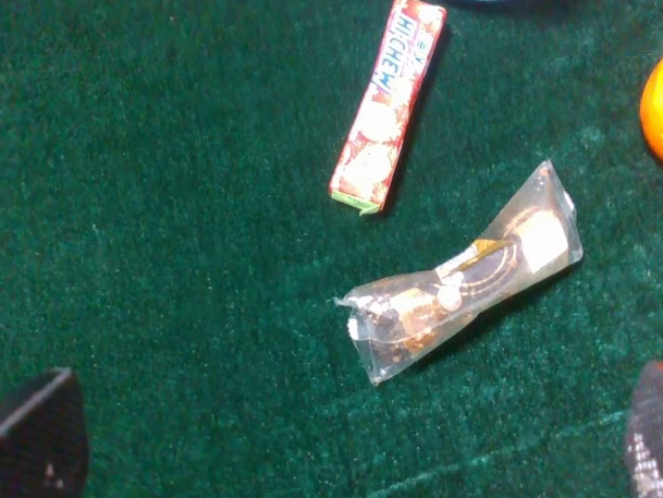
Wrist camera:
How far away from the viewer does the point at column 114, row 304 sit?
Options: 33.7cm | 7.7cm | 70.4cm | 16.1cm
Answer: 33.7cm
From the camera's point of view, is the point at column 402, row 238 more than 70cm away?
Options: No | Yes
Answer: No
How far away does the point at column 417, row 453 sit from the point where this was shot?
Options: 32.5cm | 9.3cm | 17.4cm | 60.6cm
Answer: 32.5cm
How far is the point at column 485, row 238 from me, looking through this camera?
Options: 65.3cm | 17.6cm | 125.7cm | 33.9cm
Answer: 33.9cm
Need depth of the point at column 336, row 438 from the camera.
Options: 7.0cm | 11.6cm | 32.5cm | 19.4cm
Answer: 32.5cm
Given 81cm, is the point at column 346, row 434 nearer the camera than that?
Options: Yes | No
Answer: Yes
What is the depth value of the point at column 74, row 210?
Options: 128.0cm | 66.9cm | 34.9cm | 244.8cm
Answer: 34.9cm
